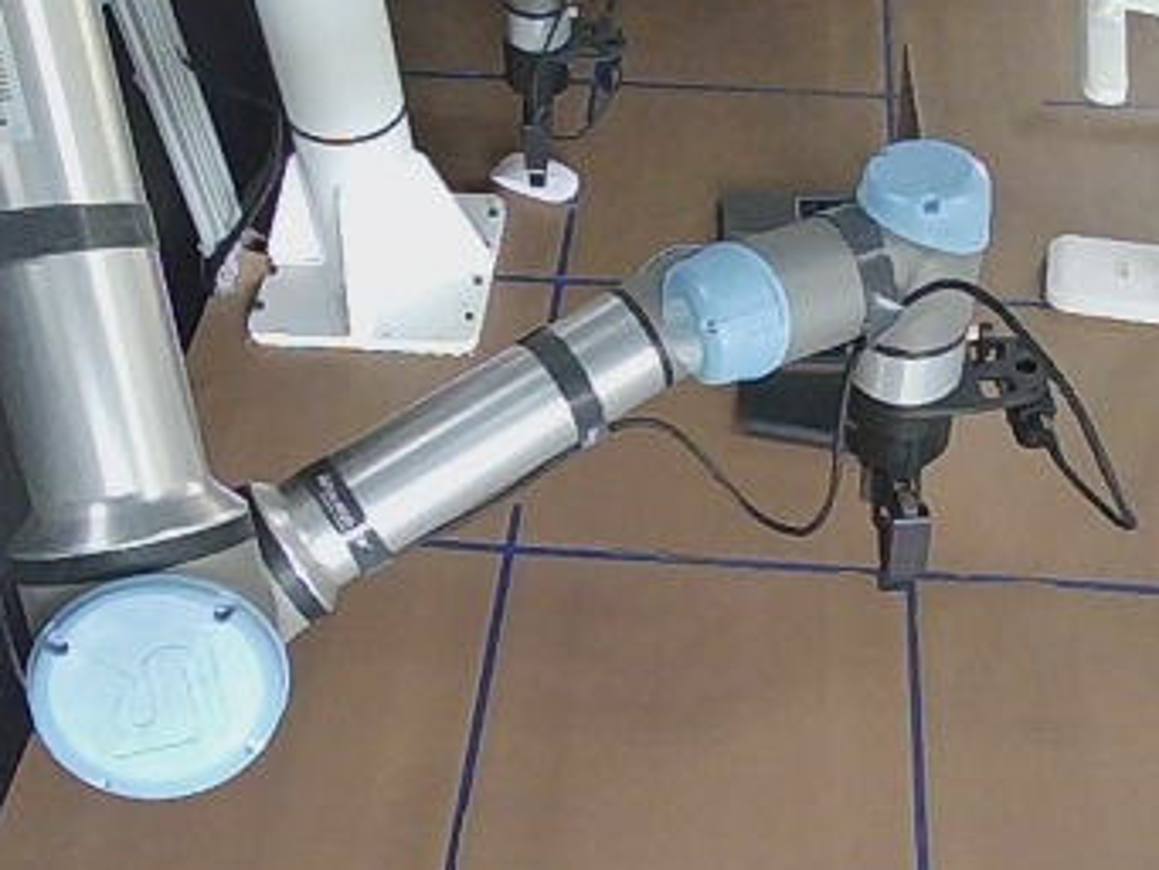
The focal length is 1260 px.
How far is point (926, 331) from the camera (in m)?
0.76
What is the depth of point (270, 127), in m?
1.32
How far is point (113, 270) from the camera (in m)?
0.58
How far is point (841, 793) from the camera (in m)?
1.10
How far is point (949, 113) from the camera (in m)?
1.69
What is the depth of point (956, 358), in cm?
79.1
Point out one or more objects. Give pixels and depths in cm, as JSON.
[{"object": "white desk lamp", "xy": [1079, 273], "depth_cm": 145.5}]
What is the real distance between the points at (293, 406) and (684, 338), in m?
0.77
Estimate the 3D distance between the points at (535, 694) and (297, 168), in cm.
66.2
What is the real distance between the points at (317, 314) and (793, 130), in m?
0.67
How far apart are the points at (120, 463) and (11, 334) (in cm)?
7.4
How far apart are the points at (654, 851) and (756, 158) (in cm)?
96.8
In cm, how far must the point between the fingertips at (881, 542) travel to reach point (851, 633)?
24.5
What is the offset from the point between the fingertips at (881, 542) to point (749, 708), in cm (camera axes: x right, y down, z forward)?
-9.1, 14.5, 18.7
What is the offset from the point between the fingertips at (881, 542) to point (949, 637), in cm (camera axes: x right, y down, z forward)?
10.3, 8.1, 23.1
